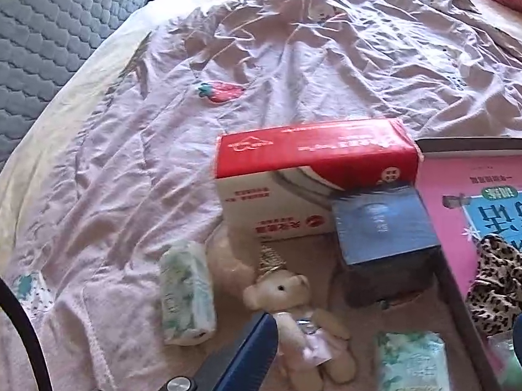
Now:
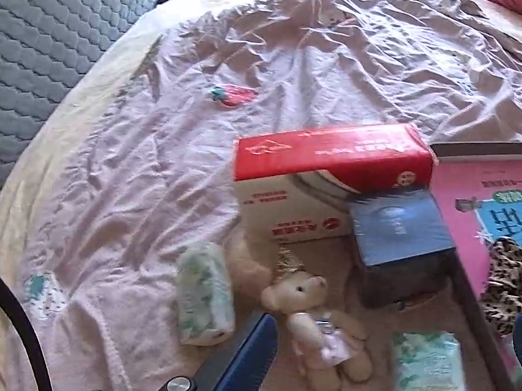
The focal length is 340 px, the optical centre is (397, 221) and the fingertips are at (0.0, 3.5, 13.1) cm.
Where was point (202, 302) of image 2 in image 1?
[184, 301]
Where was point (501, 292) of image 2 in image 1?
[488, 291]
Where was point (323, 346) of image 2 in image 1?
[304, 346]
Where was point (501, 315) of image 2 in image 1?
[487, 315]
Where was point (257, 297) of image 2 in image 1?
[239, 296]
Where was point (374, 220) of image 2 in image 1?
[357, 218]
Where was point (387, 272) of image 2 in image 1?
[368, 270]
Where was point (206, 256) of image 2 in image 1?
[188, 255]
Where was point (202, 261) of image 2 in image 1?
[184, 259]
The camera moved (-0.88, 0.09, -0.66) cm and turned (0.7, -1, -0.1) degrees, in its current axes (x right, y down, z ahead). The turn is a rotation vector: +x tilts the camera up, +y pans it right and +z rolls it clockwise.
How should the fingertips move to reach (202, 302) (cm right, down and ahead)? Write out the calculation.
Same point in image 1: (184, 301)
Lens distortion: too large to triangulate
Depth ≈ 22.1 cm
Right of the camera ≈ -14.7 cm
Down from the camera ≈ 6.1 cm
Offset = (right, down, depth) − fingertips = (-14.7, 6.1, 22.1) − (0.0, 3.5, 13.1) = (-14.7, 2.6, 9.0) cm
Between the fingers? no
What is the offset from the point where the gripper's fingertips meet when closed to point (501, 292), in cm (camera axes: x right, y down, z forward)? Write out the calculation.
Same point in image 1: (488, 291)
Lens distortion: small
Corrected for the turn = (488, 291) rotated by (-0.7, 1, 0.1) degrees = (495, 296)
Shift in x = 495 − 501 = -6 px, too small to triangulate
Depth ≈ 28.6 cm
Right of the camera ≈ 9.2 cm
Down from the camera ≈ 6.2 cm
Offset = (right, down, depth) − fingertips = (9.2, 6.2, 28.6) − (0.0, 3.5, 13.1) = (9.2, 2.7, 15.5) cm
Between the fingers? no
